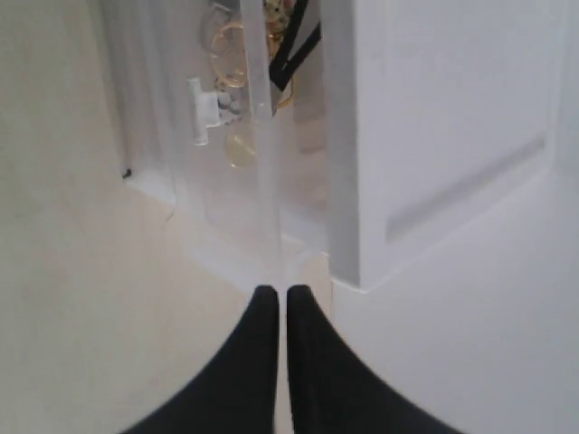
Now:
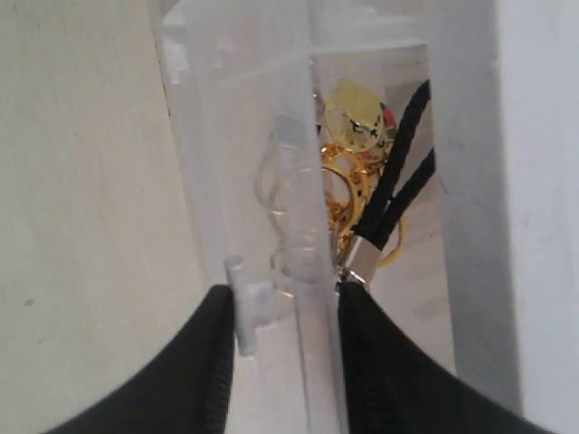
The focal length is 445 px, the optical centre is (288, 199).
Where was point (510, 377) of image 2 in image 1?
[356, 133]
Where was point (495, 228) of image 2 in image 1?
[354, 45]
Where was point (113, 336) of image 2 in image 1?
[38, 191]
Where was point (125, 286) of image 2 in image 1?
[47, 147]
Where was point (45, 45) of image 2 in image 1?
out of view
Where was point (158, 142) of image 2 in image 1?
[75, 15]
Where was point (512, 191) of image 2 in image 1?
[364, 24]
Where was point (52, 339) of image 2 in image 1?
out of view
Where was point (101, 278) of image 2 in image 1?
[25, 137]
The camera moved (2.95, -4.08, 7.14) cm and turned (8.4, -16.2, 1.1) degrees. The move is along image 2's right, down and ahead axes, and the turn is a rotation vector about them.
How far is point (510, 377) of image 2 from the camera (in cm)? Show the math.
Match in image 1: (356, 133)
Lens distortion: small
Without the rotation = (356, 133) rotated by (-8.4, 16.2, -1.1) degrees = (492, 194)
Disparity in y = 194 - 377 = -183 px
Pixels from centre = 194 - 199 = -5 px
Depth = (focal length × move down - pixels from centre × move ahead) / disparity = (445 × (-4.08) - (-5) × 7.14) / (-183) = (-1815.6 - (-35.7)) / (-183) = -1779.9 / (-183) = 9.7 cm
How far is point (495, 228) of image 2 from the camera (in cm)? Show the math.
Match in image 1: (354, 45)
Lens distortion: small
Without the rotation = (354, 45) rotated by (-8.4, 16.2, -1.1) degrees = (484, 103)
Disparity in y = 103 - 228 = -125 px
Pixels from centre = 103 - 199 = -96 px
Depth = (focal length × move down - pixels from centre × move ahead) / disparity = (445 × (-4.08) - (-96) × 7.14) / (-125) = (-1815.6 - (-685.44)) / (-125) = -1130.16 / (-125) = 9.0 cm
